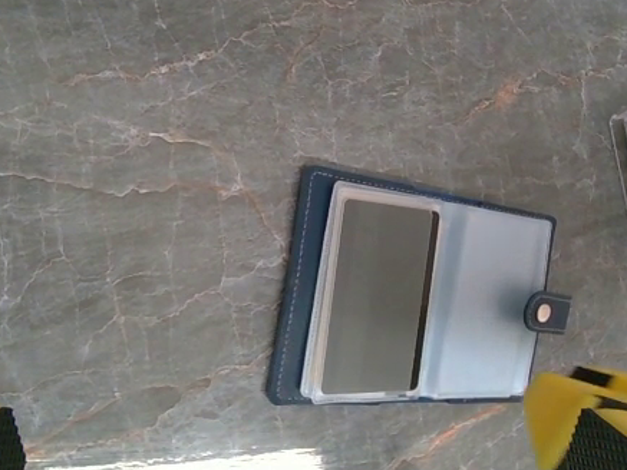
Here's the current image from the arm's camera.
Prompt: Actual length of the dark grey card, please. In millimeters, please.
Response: About 84 mm.

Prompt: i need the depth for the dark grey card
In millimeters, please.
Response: About 253 mm.

